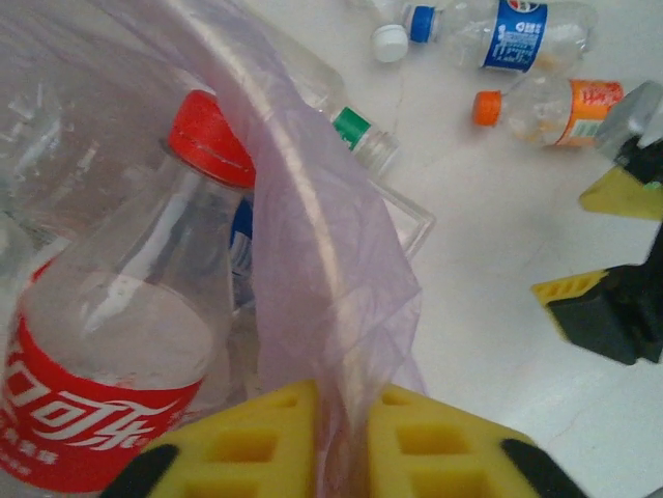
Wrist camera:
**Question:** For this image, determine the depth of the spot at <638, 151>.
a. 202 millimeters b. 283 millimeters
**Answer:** a

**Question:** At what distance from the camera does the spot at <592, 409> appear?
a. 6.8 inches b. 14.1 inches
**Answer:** b

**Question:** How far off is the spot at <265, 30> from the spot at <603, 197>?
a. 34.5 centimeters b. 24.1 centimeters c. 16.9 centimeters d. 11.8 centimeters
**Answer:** a

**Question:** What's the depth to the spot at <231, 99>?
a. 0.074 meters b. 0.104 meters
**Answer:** b

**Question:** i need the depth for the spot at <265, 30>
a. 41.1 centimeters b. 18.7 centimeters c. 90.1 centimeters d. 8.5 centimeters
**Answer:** a

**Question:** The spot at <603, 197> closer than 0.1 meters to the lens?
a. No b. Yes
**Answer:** a

